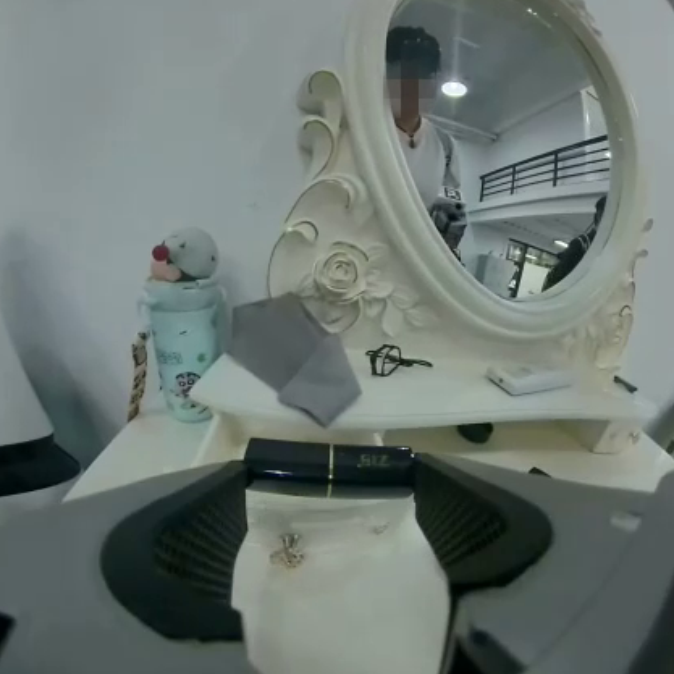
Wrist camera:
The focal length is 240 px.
| the grey cloth aperture needed | 0.079 m |
| the grey cloth distance to camera | 0.240 m |
